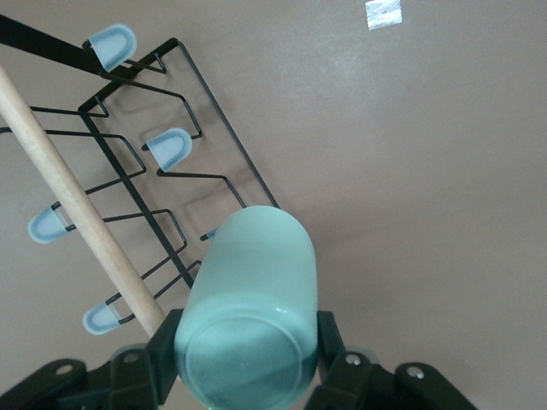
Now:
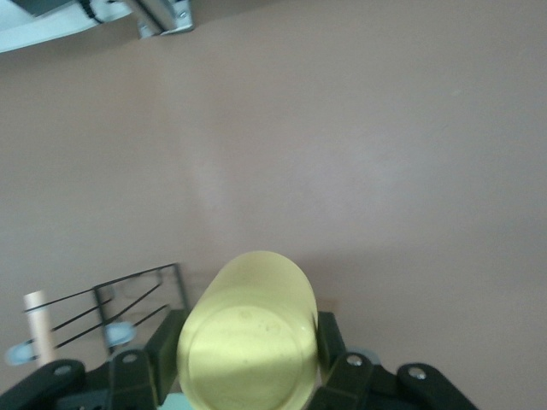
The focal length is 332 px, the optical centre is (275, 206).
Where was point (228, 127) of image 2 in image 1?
out of view
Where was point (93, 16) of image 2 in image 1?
out of view
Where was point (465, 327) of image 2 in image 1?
out of view
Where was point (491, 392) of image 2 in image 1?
out of view
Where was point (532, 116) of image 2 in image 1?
out of view
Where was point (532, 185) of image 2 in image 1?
out of view
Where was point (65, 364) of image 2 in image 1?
on the gripper
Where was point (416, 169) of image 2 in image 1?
out of view
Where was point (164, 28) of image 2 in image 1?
out of view
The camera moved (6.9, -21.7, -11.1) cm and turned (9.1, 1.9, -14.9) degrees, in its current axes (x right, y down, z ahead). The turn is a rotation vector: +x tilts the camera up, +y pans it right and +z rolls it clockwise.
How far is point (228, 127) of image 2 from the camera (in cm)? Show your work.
Match in image 1: out of view, so can't triangulate
Depth by eye ~ 46.4 cm
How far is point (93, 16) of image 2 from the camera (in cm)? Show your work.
Match in image 1: out of view, so can't triangulate
Depth by eye ~ 48.3 cm
